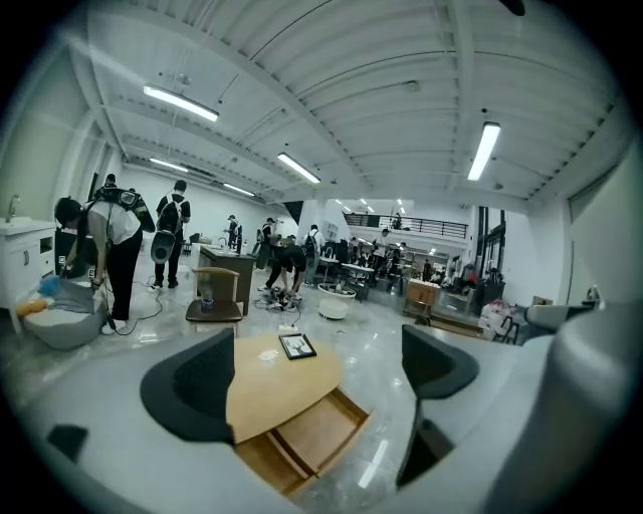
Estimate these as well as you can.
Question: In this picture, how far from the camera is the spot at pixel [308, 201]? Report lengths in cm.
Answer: It's about 482.2 cm away.

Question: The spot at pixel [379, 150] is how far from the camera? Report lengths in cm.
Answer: Approximately 217.8 cm.

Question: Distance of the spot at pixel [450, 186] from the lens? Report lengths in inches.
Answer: Roughly 88.8 in.

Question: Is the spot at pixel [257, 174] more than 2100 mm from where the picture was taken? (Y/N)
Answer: Y.

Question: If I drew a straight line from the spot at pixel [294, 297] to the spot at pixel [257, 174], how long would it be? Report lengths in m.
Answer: I'd say 3.789 m.

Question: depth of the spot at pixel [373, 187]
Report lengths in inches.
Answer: Approximately 141.8 in.

